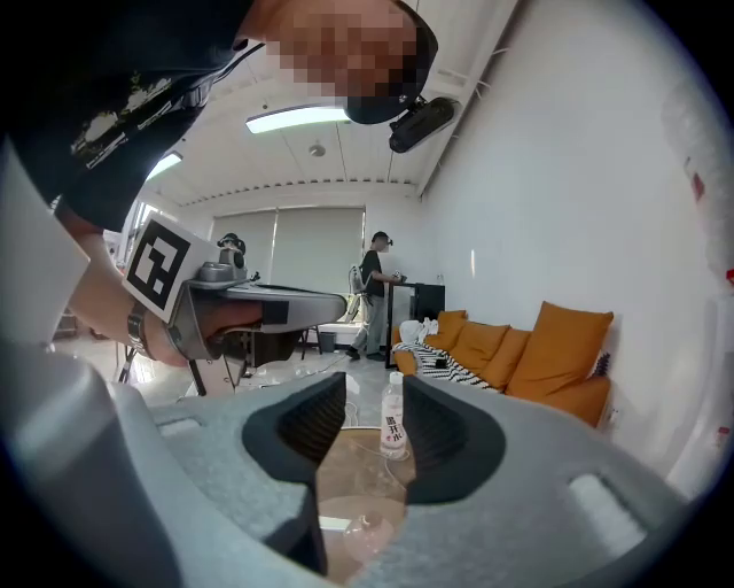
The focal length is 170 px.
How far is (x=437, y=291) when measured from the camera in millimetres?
2200

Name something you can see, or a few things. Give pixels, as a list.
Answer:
- round wooden table (344, 459)
- small clear domed container (366, 531)
- clear water bottle (392, 416)

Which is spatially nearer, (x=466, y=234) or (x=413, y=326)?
(x=466, y=234)

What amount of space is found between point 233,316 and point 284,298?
0.149 ft

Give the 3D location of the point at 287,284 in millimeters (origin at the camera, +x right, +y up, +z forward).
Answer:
(-1626, 132, 3108)

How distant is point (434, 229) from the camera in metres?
2.582

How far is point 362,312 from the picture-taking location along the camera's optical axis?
2.917 meters

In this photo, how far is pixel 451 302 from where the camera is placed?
78.76 inches

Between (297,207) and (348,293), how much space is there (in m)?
2.013

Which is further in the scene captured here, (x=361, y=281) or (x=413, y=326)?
(x=361, y=281)

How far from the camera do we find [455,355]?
1246 millimetres

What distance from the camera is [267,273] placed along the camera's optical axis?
3110mm

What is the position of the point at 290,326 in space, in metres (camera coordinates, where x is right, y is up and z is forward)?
(-0.068, -0.030, 0.135)

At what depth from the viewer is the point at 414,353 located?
147.6 centimetres

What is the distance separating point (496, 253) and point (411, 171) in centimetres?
221.8

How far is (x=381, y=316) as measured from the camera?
250.8cm

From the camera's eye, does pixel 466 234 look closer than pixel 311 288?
Yes

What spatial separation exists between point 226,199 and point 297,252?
7.282 feet
